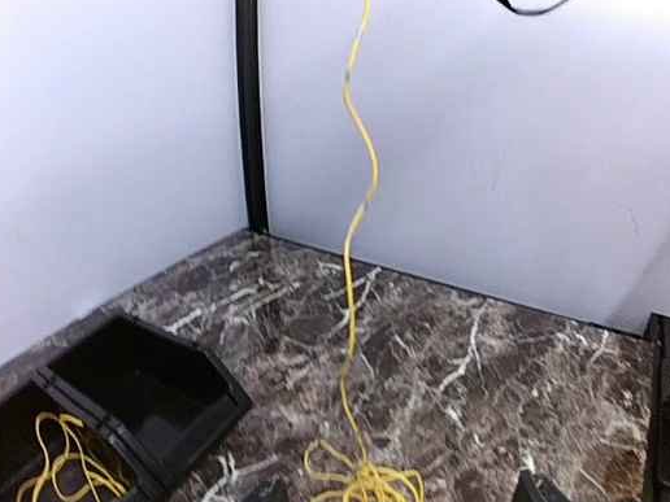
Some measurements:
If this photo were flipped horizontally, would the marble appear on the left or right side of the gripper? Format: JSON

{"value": "left"}

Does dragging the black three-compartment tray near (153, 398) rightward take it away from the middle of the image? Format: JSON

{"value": "no"}

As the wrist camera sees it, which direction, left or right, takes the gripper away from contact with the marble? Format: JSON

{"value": "left"}

